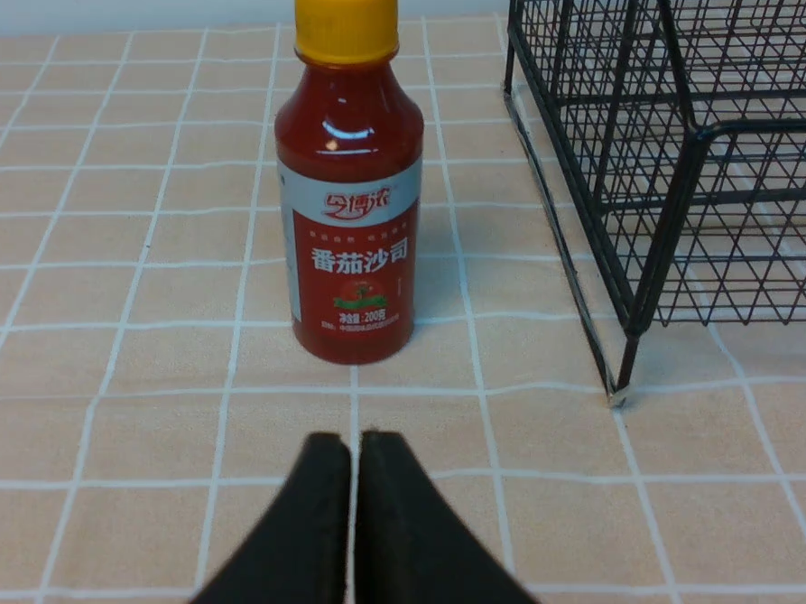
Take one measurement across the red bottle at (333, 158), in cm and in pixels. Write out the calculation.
Actual size ≈ 4.7 cm
Opposite edges: (278, 158), (421, 158)
Size in the image = 421 − 278 = 143 px
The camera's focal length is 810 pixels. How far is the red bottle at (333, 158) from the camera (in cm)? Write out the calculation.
Depth = focal length × actual size ÷ size in the image = 810 × 4.7 ÷ 143 = 26.6 cm
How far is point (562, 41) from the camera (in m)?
0.359
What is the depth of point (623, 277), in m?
0.282
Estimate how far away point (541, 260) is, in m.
0.361
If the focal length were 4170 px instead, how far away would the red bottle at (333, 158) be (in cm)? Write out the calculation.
Depth = focal length × actual size ÷ size in the image = 4170 × 4.7 ÷ 143 = 137.1 cm
